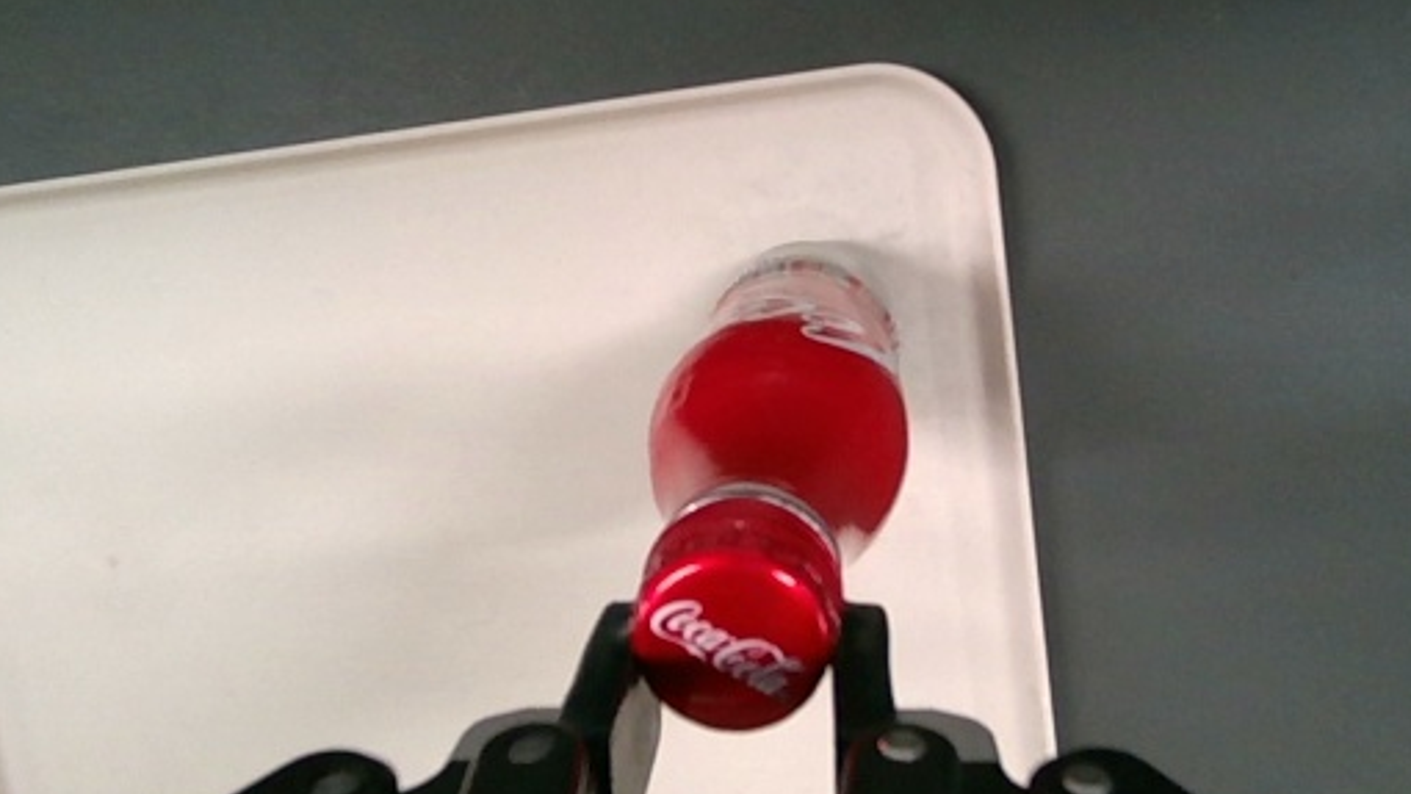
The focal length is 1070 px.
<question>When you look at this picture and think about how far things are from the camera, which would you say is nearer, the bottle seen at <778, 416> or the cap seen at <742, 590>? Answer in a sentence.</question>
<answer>Checking the bottle seen at <778, 416> against the cap seen at <742, 590>, the one with less depth is the cap.</answer>
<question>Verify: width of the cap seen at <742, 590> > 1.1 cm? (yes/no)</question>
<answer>Yes</answer>
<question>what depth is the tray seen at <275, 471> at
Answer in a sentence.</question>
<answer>In camera coordinates, the tray seen at <275, 471> has a depth of 344 mm.</answer>
